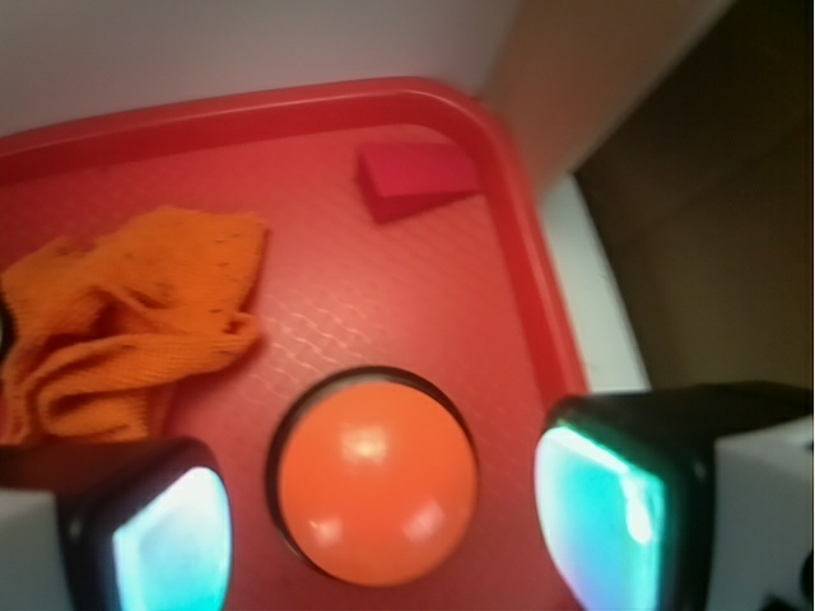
1. Does the orange cloth at x=131, y=312 need to be pushed right or left to be horizontally centred in the photo?
(a) right
(b) left
a
2. From the red block at x=409, y=178, is the orange cloth at x=131, y=312 down or up in the frame?
(a) up
(b) down
b
3. in the frame, does the orange cloth at x=131, y=312 sit left or right of the red tray at x=442, y=293?
(a) right
(b) left
b
